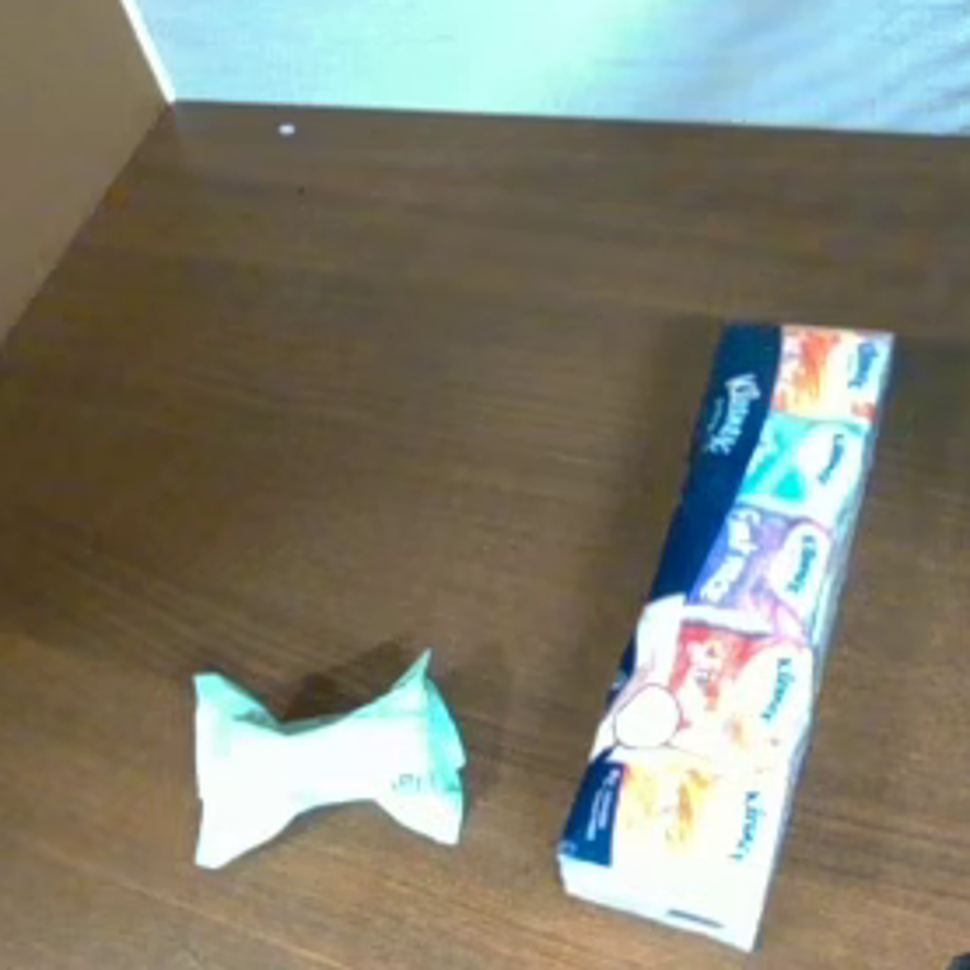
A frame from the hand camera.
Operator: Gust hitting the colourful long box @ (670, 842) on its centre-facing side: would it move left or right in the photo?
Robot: right
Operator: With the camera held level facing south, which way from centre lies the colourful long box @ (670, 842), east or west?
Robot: west
